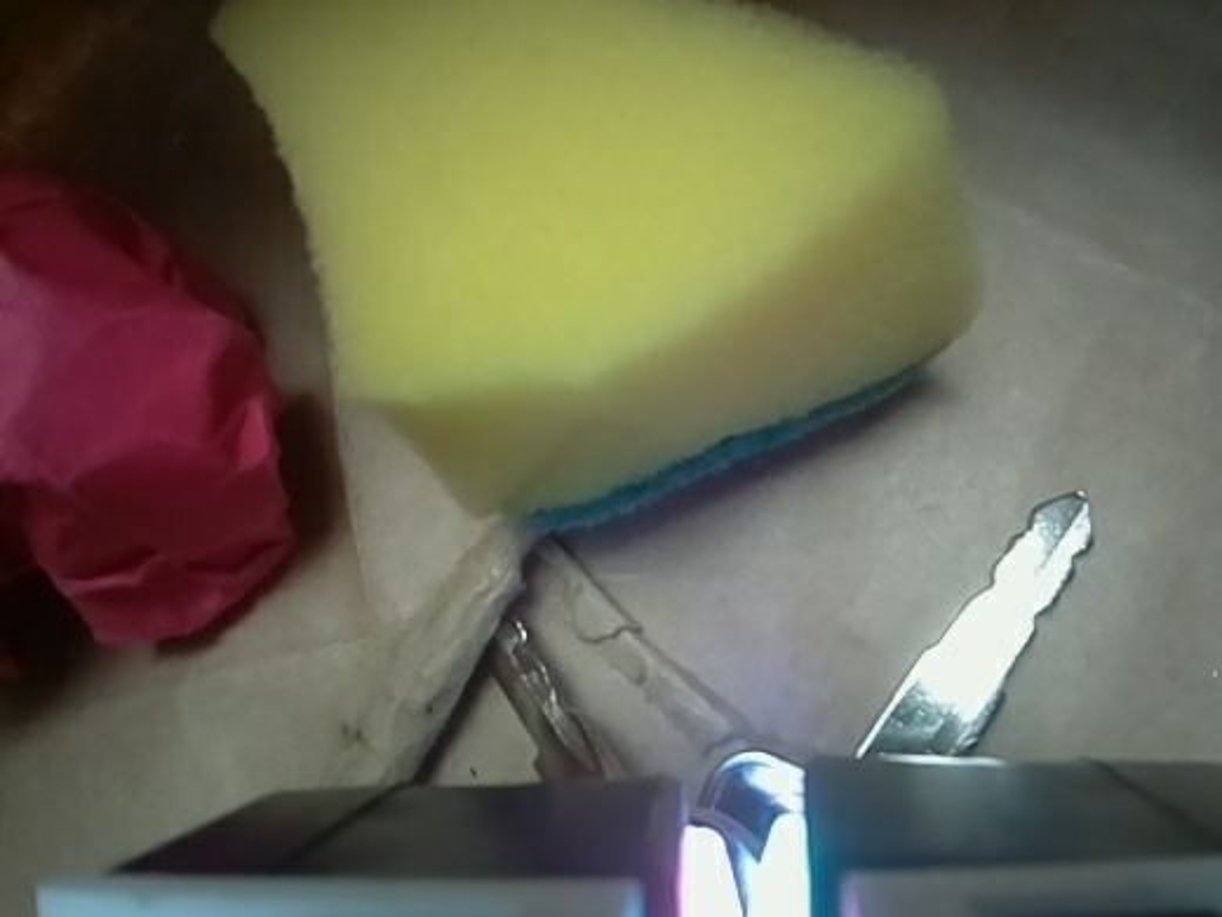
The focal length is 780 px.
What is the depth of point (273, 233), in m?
0.090
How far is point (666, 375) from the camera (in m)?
0.054
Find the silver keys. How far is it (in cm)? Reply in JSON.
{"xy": [988, 628], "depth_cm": 7.7}
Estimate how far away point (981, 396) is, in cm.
8.0
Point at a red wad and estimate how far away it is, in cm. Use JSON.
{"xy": [130, 431], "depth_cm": 6.1}
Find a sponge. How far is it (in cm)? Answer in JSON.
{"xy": [614, 217], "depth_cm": 5.1}
